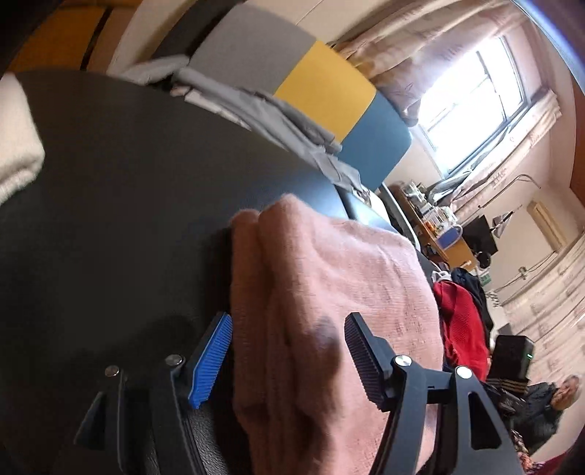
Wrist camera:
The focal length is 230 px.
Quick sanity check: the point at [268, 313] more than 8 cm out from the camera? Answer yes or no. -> yes
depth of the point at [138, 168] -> 17.4 cm
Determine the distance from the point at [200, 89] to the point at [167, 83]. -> 13.7 cm
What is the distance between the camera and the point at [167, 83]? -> 50.4 cm
